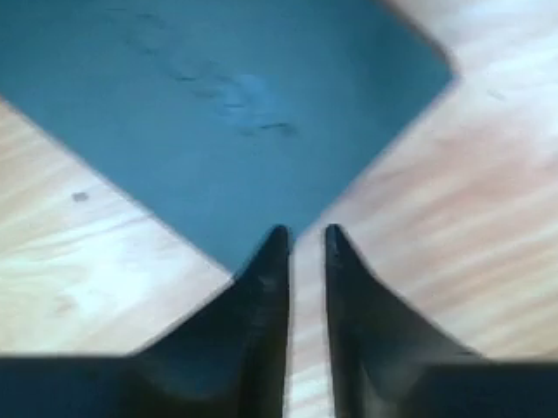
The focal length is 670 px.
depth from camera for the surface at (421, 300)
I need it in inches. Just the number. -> 9.9
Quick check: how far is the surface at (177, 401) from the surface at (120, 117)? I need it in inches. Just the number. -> 7.0
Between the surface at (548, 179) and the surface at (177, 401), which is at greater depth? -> surface at (548, 179)
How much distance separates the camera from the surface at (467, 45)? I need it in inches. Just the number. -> 8.1
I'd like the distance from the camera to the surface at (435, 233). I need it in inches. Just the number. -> 9.4
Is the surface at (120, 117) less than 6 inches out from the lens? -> No.
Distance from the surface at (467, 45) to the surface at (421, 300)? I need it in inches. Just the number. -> 3.8
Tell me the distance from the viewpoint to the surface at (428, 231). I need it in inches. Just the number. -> 9.4
